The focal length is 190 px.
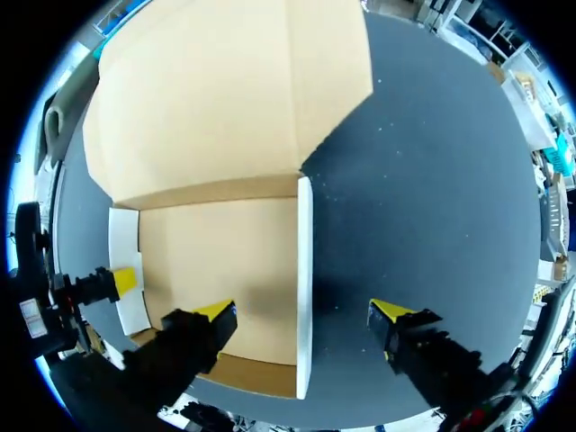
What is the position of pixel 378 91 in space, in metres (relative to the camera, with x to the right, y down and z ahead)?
(0.080, -0.142, 0.142)

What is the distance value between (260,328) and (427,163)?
8.21 inches

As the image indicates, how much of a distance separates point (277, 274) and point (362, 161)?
0.113 meters

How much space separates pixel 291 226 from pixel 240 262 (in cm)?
5.0

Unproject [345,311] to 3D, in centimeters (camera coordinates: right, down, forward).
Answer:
(3.6, 6.5, 13.8)

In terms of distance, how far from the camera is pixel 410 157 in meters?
0.138

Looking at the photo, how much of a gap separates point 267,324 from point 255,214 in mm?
91

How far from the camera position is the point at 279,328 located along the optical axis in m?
0.141

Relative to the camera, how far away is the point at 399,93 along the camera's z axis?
5.53 inches

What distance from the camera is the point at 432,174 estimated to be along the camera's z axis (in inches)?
5.38

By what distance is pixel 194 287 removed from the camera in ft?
0.486

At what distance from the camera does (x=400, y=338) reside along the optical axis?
0.202 feet

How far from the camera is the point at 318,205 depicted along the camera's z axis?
142 mm

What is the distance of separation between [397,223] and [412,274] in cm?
4.6

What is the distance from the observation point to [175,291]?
150 millimetres

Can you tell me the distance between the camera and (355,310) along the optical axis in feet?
0.451

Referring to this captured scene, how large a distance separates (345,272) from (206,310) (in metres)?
0.101

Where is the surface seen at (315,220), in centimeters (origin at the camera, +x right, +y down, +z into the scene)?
(1.1, -0.7, 14.2)
